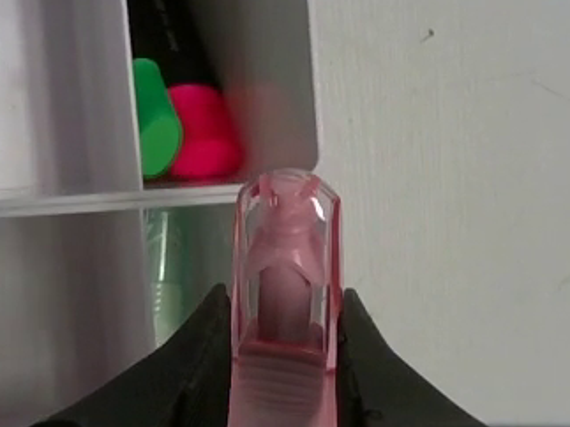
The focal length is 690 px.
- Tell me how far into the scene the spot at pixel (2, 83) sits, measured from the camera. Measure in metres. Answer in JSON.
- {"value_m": 0.285}
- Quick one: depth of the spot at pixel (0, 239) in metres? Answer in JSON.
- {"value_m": 0.285}
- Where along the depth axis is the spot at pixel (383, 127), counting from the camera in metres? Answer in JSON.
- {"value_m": 0.358}
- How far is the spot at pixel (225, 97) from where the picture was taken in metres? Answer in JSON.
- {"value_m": 0.257}
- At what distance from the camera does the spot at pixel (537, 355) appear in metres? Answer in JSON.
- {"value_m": 0.403}
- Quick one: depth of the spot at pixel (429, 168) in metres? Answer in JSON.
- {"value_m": 0.370}
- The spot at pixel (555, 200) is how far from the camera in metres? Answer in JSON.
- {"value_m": 0.403}
